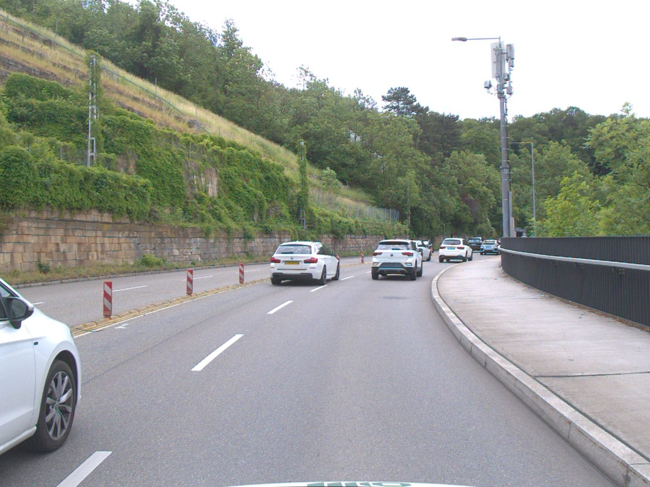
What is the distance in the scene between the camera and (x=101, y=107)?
27.6m

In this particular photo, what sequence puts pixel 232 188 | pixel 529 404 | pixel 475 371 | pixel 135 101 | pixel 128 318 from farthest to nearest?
pixel 135 101 → pixel 232 188 → pixel 128 318 → pixel 475 371 → pixel 529 404

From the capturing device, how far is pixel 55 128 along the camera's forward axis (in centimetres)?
3100

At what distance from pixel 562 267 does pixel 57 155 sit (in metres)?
20.3

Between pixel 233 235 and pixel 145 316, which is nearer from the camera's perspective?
pixel 145 316

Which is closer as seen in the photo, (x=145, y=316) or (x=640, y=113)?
(x=145, y=316)

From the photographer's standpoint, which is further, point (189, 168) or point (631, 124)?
point (189, 168)

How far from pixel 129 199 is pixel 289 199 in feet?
84.9

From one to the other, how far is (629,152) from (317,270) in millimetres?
10020

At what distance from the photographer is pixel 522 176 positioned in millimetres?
66209

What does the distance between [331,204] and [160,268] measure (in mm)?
33282

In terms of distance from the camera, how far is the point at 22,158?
864 inches

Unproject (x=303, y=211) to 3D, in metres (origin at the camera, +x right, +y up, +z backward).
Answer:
(-1.76, 2.47, -52.70)

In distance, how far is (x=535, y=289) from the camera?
16787 mm

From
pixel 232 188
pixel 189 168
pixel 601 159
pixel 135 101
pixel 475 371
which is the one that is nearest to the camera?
pixel 475 371

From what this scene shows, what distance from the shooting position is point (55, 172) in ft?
78.9

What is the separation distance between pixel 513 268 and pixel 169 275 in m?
14.2

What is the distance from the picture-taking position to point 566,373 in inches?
271

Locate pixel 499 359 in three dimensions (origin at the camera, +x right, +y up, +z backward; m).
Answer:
(2.05, -1.31, -7.73)

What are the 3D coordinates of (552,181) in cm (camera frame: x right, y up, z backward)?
(2164, 564, -6246)

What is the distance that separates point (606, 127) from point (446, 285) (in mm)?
6880

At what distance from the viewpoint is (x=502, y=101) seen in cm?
2910

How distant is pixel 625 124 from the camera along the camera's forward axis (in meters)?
15.2
